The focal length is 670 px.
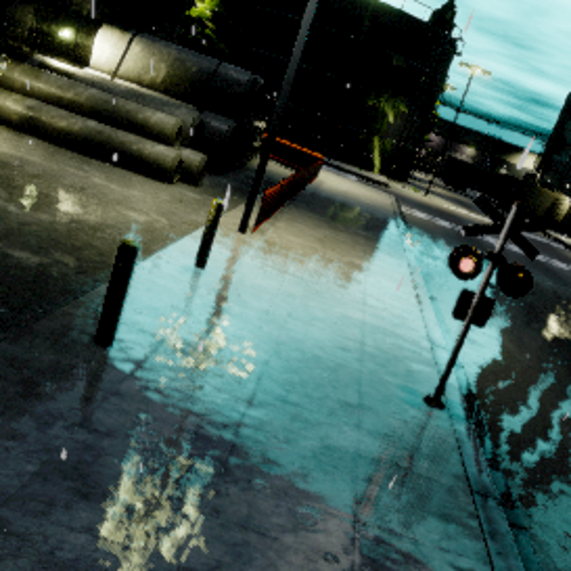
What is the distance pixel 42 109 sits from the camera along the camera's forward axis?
63.0ft

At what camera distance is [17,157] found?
633 inches

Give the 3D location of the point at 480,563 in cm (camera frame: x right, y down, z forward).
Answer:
(171, 243, 563)

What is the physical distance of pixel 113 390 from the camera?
21.7ft

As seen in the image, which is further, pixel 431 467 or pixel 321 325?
pixel 321 325

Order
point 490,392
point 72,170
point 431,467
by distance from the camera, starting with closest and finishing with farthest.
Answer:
point 431,467 < point 490,392 < point 72,170

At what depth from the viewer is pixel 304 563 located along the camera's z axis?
16.2ft

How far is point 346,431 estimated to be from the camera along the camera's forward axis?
7303 millimetres

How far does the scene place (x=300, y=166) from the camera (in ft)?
114

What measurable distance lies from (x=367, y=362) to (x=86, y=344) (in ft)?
13.4

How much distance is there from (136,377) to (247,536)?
8.21 ft

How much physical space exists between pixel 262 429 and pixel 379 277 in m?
9.58

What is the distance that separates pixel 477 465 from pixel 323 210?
16.9 meters

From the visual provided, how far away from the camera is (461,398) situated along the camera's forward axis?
31.0 ft

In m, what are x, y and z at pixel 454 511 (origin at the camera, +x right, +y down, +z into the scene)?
(1.67, 2.22, 6.36)

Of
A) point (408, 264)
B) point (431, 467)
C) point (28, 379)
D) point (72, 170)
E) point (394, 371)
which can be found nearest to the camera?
point (28, 379)

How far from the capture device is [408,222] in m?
31.4

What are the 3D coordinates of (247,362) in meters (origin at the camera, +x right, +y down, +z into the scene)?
(-0.44, 0.98, 8.30)

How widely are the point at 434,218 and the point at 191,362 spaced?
104 ft

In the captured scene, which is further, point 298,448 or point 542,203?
point 542,203

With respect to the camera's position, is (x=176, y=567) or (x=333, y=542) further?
(x=333, y=542)

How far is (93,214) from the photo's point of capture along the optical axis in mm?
13384

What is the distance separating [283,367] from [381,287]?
6754mm
